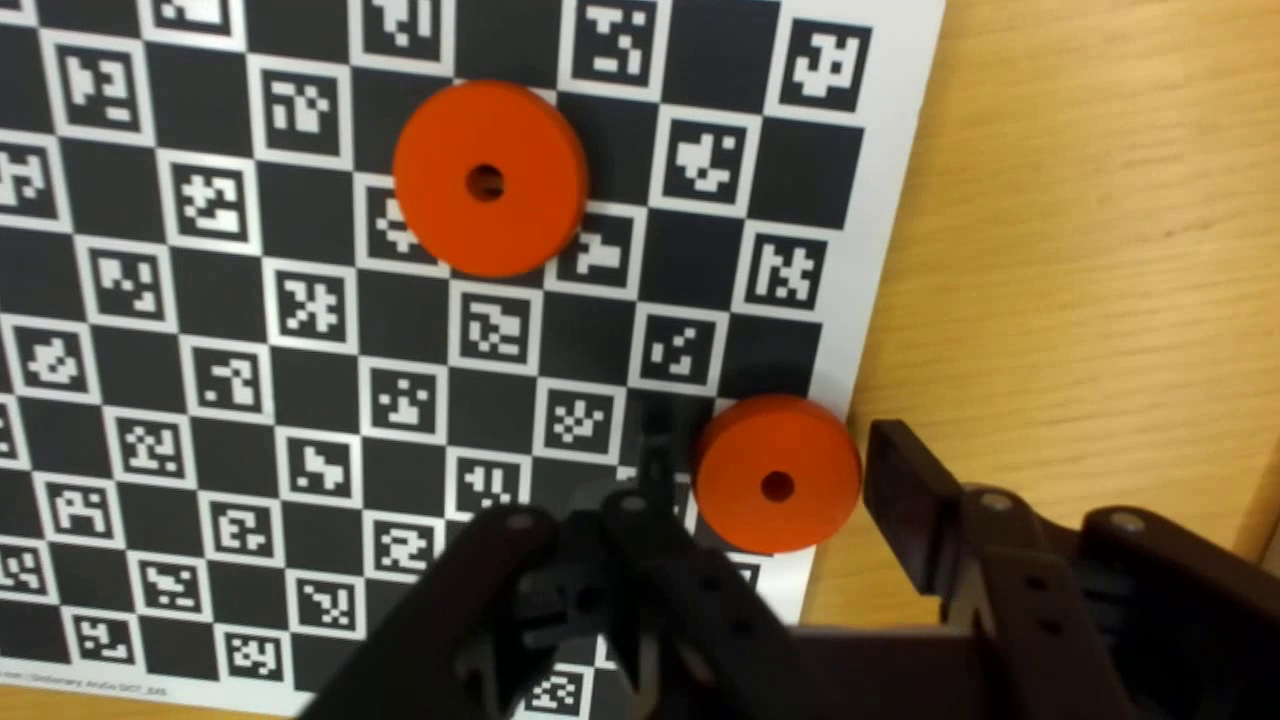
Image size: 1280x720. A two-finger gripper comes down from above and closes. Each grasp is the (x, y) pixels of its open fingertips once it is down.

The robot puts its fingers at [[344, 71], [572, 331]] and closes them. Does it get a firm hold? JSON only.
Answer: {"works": true}

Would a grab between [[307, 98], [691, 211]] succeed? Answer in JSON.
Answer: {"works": true}

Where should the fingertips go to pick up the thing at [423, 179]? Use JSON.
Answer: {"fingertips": [[415, 33], [571, 306]]}

